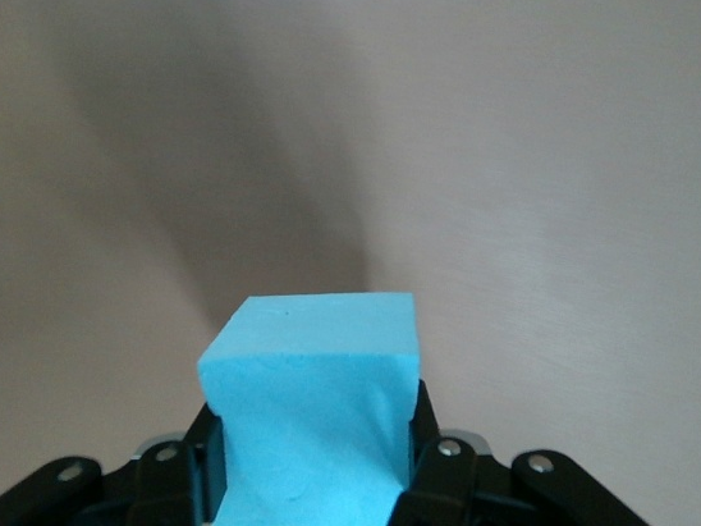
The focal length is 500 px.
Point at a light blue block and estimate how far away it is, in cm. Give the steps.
Location: (308, 378)
Endpoints: (212, 409), (413, 409)
Span in pixels = 413 - 212 = 201 px
Real span ≈ 5.4 cm
Depth = focal length * real span / span in pixels = 500 * 5.4 / 201 = 13.4 cm
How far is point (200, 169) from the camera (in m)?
0.22
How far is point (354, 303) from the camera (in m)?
0.16
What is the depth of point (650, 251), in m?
0.22
